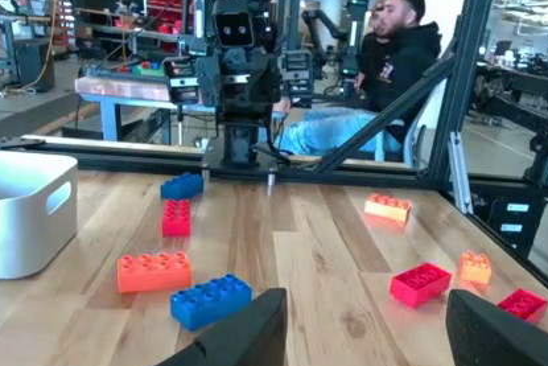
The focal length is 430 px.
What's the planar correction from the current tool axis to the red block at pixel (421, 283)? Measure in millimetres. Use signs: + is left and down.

-77, 139

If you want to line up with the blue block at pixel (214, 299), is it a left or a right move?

left

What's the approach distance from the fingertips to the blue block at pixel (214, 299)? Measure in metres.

0.231

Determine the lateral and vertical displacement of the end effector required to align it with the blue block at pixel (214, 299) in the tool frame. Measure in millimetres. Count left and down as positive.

115, 121

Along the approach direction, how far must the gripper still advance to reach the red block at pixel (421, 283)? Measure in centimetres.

29.9

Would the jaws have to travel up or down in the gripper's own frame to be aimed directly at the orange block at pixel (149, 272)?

down

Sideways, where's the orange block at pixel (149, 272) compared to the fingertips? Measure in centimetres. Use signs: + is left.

18.4

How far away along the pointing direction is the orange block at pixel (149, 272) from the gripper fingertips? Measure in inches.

10.4

